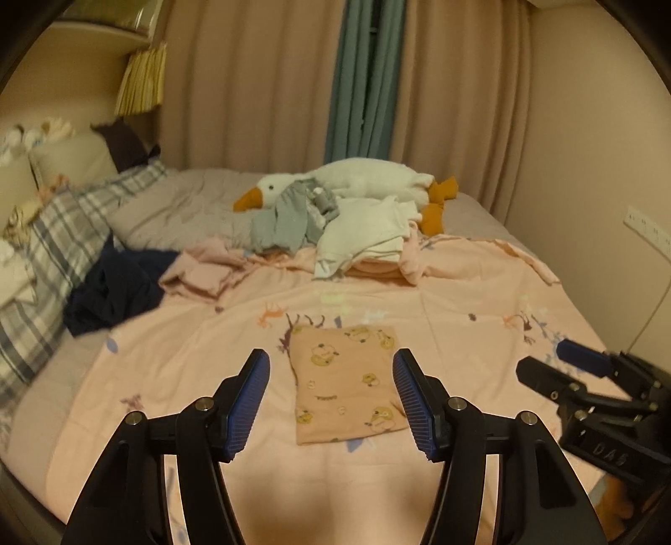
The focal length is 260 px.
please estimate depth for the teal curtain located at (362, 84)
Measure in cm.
104.3

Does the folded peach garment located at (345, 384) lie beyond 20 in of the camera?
no

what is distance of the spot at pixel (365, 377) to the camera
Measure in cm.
40.5

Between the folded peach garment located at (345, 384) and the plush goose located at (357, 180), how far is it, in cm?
74.5

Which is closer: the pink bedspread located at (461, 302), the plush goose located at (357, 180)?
pink bedspread

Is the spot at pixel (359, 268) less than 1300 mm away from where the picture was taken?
yes

